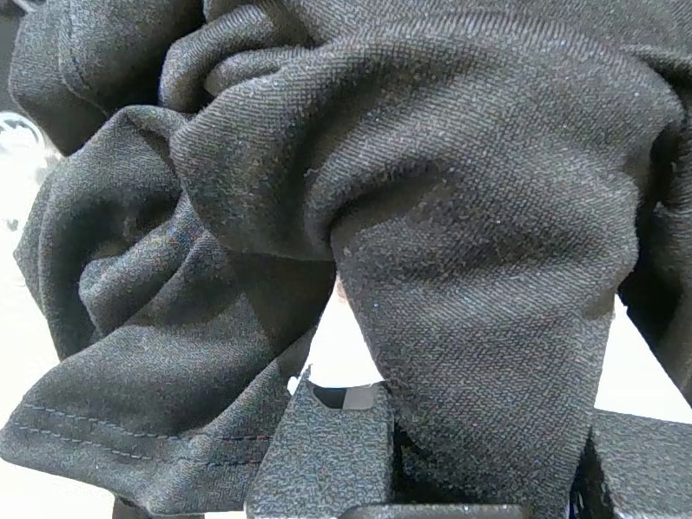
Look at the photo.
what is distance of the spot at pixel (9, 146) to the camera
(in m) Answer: That's 0.72 metres.
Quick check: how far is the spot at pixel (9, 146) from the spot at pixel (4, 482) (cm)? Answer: Somewhere around 58 centimetres.
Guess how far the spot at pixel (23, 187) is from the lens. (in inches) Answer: About 30 inches from the camera.
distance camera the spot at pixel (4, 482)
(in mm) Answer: Somewhere near 976 millimetres.
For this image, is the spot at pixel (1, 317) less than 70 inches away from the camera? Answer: yes
